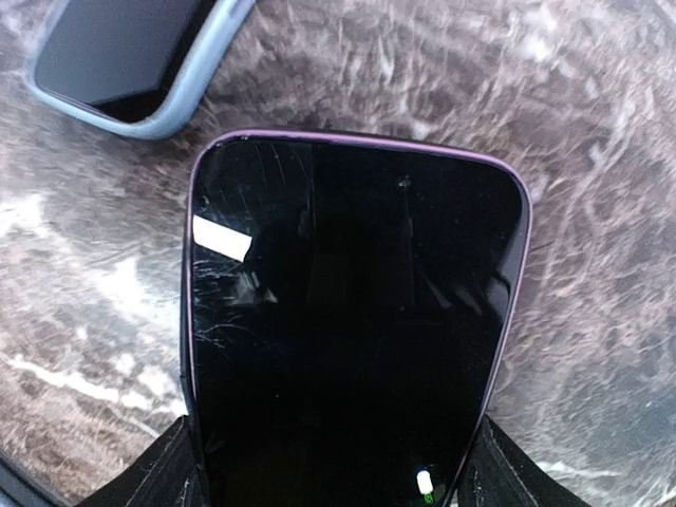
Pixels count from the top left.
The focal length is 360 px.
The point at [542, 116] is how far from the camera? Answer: ~92 mm
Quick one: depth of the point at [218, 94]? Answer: ~97 mm
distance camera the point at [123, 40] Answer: ~86 mm
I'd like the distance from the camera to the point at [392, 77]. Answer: ~94 mm
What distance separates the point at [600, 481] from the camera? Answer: ~98 mm
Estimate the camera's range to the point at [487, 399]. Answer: ~89 mm
